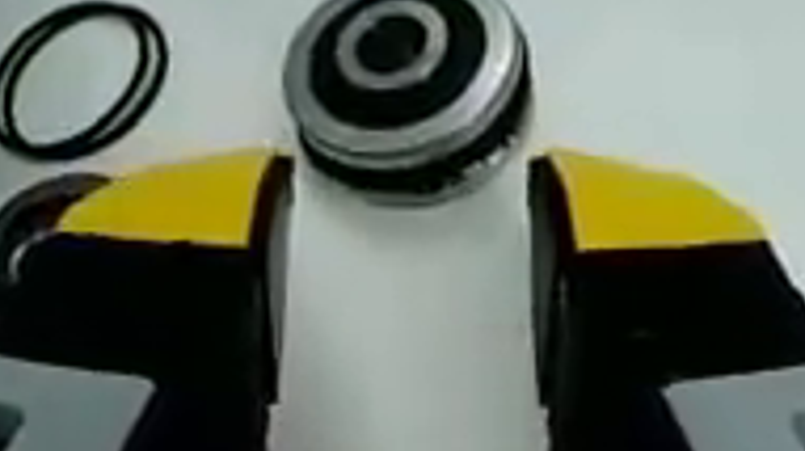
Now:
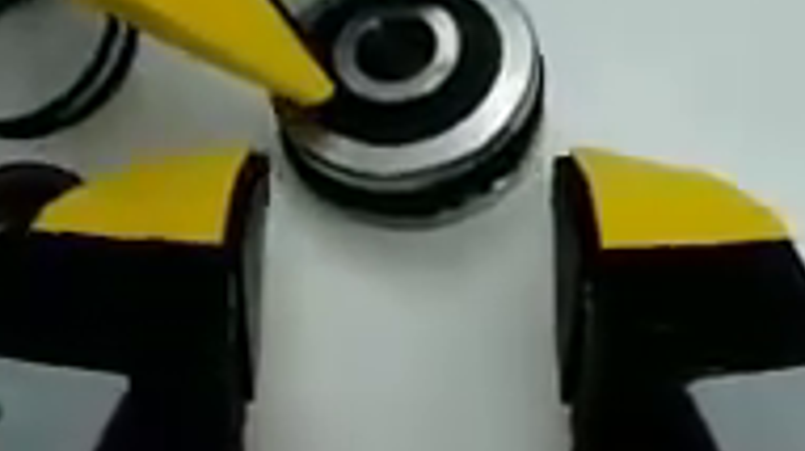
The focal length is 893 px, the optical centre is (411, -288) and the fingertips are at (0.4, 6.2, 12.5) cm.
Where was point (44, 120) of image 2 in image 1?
[86, 140]
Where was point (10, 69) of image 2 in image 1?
[55, 96]
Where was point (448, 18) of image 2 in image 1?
[435, 13]
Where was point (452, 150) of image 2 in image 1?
[446, 127]
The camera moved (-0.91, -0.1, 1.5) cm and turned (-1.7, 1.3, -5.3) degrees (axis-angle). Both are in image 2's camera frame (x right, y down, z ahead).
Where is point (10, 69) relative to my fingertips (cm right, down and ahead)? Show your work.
Match in image 1: (55, 96)
Lens distortion: significant, but it mostly cancels in the depth
Without the rotation = (55, 96) rotated by (1.7, -1.3, 5.3) degrees = (3, 33)
Shift in y = 33 − 69 = -36 px
Pixels from centre = 33 − (-288) = 321 px
Depth = (focal length × move down − pixels from centre × move ahead) ÷ shift = (893 × (-0.1) − 321 × 1.5) ÷ (-36) = (-89.3 − 481.5) ÷ (-36) = -570.8 ÷ (-36) = 15.9 cm
Right of the camera ≈ -8.2 cm
Down from the camera ≈ 7.3 cm
From the fingertips = (right, down, depth) − fingertips = (-8.2, 7.3, 15.9) − (0.4, 6.2, 12.5) = (-8.6, 1.1, 3.4) cm
If I closed now, would that point be between the fingertips? no
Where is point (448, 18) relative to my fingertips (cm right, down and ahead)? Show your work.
Match in image 1: (435, 13)
Lens distortion: small
Without the rotation = (435, 13) rotated by (1.7, -1.3, 5.3) degrees = (388, -16)
Shift in x = 388 − 448 = -60 px
Pixels from centre = 388 − 411 = -23 px
Depth = (focal length × move right − pixels from centre × move ahead) ÷ shift = (893 × (-0.91) − (-23) × 1.5) ÷ (-60) = (-812.63 − (-34.5)) ÷ (-60) = -778.13 ÷ (-60) = 13.0 cm
Right of the camera ≈ 0.6 cm
Down from the camera ≈ 4.7 cm
From the fingertips = (right, down, depth) − fingertips = (0.6, 4.7, 13.0) − (0.4, 6.2, 12.5) = (0.2, -1.5, 0.5) cm
If I closed now, would that point be between the fingertips? maybe
